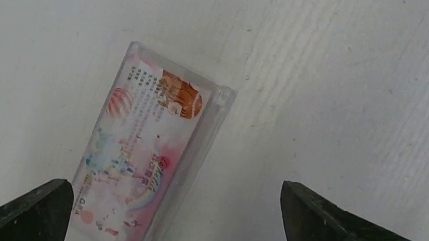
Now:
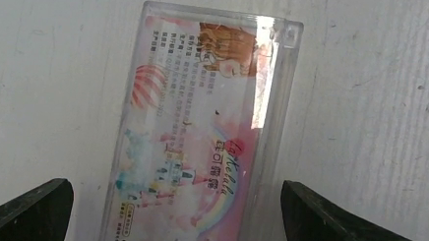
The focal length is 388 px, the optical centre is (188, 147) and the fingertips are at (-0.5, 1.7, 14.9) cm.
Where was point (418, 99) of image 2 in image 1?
[290, 147]
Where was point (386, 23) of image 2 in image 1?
[284, 86]
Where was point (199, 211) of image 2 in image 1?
[131, 196]
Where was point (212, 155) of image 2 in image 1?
[148, 163]
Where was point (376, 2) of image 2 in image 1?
[282, 71]
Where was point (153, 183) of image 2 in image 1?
[108, 168]
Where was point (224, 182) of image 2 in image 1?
[151, 183]
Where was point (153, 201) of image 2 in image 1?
[106, 179]
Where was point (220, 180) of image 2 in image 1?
[149, 180]
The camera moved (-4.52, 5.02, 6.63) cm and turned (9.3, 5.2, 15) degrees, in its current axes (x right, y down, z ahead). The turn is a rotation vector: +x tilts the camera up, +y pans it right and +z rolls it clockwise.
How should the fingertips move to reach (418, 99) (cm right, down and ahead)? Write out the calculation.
Same point in image 1: (290, 147)
Lens distortion: small
Without the rotation = (290, 147) rotated by (-9.3, -5.2, -15) degrees = (259, 187)
Parallax in x = 259 - 418 = -159 px
Pixels from centre = 259 - 188 = 71 px
Depth = (focal length * move right - pixels from centre * move ahead) / parallax = (388 * (-4.52) - 71 * 6.63) / (-159) = (-1753.76 - 470.73) / (-159) = -2224.49 / (-159) = 14.0 cm
Right of the camera = (x - centre x) * depth / focal length = (418 - 188) * 14.0 / 388 = 8.3 cm
Down from the camera = (y - centre y) * depth / focal length = (99 - 147) * 14.0 / 388 = -1.7 cm
From the fingertips = (right, down, depth) - fingertips = (8.3, -1.7, 14.0) - (-0.5, 1.7, 14.9) = (8.8, -3.4, -0.9) cm
Would the fingertips close on that exact spot? no
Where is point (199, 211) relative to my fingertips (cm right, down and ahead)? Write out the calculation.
Same point in image 1: (131, 196)
Lens distortion: small
Without the rotation = (131, 196) rotated by (-9.3, -5.2, -15) degrees = (116, 281)
Parallax in x = 116 - 199 = -83 px
Pixels from centre = 116 - 188 = -72 px
Depth = (focal length * move right - pixels from centre * move ahead) / parallax = (388 * (-4.52) - (-72) * 6.63) / (-83) = (-1753.76 - (-477.36)) / (-83) = -1276.4 / (-83) = 15.4 cm
Right of the camera = (x - centre x) * depth / focal length = (199 - 188) * 15.4 / 388 = 0.4 cm
Down from the camera = (y - centre y) * depth / focal length = (211 - 147) * 15.4 / 388 = 2.5 cm
From the fingertips = (right, down, depth) - fingertips = (0.4, 2.5, 15.4) - (-0.5, 1.7, 14.9) = (0.9, 0.8, 0.5) cm
Would the fingertips close on that exact spot? yes
